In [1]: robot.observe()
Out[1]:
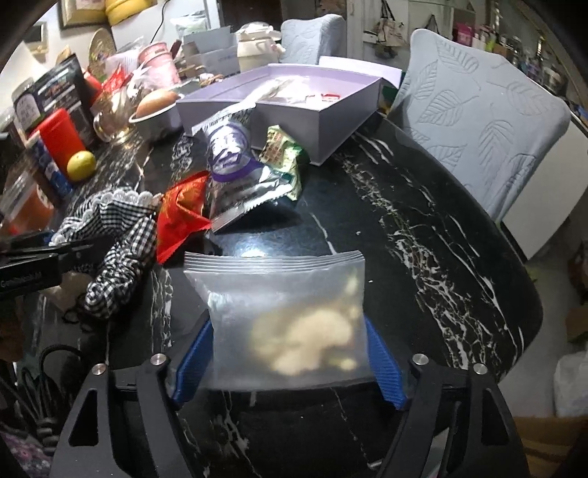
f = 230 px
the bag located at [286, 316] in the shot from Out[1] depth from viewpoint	10.8 centimeters
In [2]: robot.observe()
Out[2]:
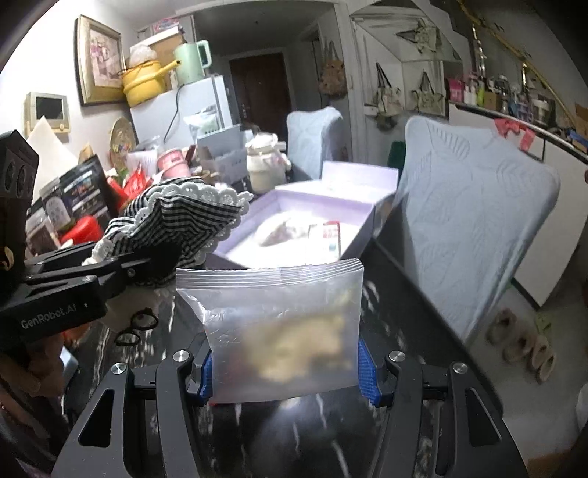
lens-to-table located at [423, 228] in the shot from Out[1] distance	15.9 centimeters
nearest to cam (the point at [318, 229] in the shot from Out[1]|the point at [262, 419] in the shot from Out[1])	The point at [262, 419] in the shot from Out[1]
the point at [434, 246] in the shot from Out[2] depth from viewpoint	45.7 centimeters
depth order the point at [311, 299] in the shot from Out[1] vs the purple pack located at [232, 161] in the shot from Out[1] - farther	The purple pack located at [232, 161] in the shot from Out[1]
